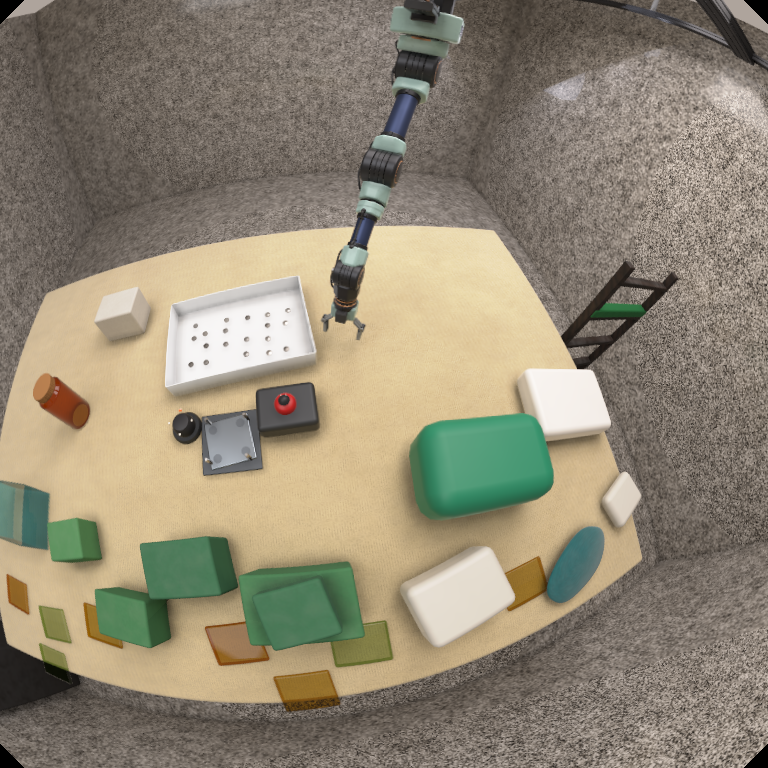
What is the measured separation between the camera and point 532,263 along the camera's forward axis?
2599mm

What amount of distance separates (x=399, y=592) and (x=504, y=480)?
0.393 meters

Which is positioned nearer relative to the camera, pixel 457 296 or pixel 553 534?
pixel 553 534

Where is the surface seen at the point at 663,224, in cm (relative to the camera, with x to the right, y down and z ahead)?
(172.2, -98.3, 123.3)

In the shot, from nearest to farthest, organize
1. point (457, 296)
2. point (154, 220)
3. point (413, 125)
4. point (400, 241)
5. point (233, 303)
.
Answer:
point (233, 303), point (457, 296), point (400, 241), point (154, 220), point (413, 125)

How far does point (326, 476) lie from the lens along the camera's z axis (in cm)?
81.4

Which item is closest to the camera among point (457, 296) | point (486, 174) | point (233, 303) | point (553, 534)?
point (553, 534)

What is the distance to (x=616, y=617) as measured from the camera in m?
1.079

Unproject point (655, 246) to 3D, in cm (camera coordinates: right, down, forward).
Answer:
(171.3, -86.7, 134.6)

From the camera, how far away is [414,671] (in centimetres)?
58.4

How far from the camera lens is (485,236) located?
144.7 cm

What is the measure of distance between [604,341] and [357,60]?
10.232ft

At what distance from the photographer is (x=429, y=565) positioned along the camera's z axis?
2.409 ft

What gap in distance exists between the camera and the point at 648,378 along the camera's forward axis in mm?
1607

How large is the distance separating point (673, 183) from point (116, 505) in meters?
2.997

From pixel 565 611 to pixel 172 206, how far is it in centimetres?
415.7

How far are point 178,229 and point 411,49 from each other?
269.2 cm

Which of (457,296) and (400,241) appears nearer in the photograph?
(457,296)

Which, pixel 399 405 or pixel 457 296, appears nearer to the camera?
pixel 399 405

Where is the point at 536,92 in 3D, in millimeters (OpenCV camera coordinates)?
(1373, -2625, 1751)

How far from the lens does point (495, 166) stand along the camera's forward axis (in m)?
2.705

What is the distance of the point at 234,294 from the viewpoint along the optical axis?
1007 mm

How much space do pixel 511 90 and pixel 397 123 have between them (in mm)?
2922
